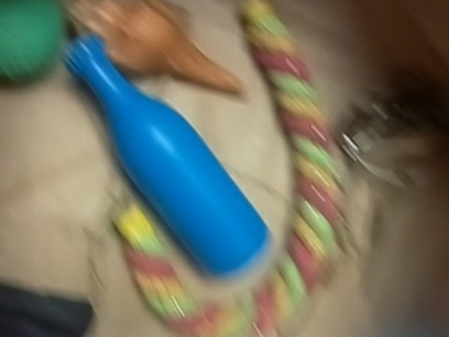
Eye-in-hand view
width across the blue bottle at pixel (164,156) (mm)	32
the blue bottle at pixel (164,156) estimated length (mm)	115
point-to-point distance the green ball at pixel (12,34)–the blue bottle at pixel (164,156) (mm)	71
